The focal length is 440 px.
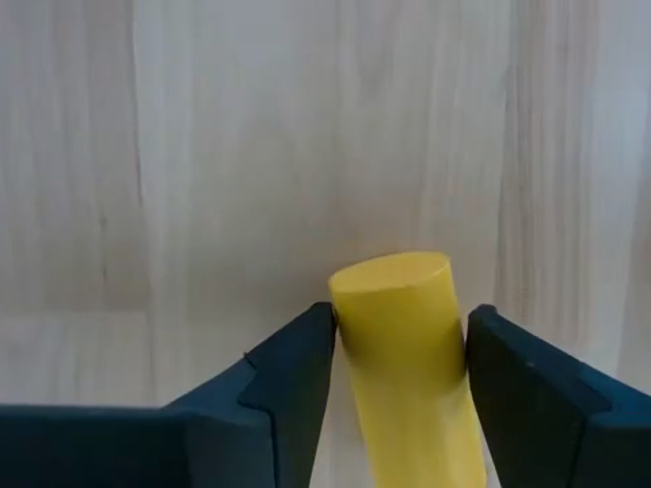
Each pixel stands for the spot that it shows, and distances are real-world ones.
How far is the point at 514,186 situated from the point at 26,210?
130 mm

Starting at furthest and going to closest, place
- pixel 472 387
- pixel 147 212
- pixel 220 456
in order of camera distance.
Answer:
pixel 147 212, pixel 472 387, pixel 220 456

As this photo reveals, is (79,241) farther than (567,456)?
Yes

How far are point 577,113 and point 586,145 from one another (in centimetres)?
1.1

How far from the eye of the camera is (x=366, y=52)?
11.7cm

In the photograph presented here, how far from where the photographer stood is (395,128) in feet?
0.397

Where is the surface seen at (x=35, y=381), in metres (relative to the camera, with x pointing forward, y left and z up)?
(0.115, 0.073, -0.035)

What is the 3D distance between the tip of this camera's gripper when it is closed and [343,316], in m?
0.017

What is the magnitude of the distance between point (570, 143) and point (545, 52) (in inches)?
1.11

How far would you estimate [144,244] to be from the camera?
0.114 metres

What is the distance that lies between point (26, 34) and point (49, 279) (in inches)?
2.24

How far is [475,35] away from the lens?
0.398 feet

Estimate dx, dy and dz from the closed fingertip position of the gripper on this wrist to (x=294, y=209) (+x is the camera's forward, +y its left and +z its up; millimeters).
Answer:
(11, 26, 29)

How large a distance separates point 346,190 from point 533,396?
7.2 cm

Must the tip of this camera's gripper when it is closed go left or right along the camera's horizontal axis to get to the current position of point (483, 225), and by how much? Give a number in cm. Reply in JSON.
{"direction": "right", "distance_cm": 2.9}

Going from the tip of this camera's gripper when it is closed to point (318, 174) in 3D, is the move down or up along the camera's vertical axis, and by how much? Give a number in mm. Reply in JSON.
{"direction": "up", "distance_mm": 39}

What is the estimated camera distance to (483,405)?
87mm

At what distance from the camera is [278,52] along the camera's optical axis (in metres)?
0.113

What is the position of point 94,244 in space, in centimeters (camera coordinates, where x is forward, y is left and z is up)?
(11.2, 5.7, 0.0)

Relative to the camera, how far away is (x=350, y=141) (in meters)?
0.119

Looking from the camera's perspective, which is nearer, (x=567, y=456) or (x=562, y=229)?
(x=567, y=456)

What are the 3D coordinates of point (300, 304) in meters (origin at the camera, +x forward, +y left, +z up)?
(0.122, 0.007, -0.017)

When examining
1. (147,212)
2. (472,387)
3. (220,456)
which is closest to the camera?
(220,456)

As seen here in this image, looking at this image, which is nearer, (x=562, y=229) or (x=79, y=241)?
(x=79, y=241)

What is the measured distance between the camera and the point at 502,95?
4.92 inches

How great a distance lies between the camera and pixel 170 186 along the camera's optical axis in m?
0.113

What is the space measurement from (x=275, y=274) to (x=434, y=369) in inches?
1.94
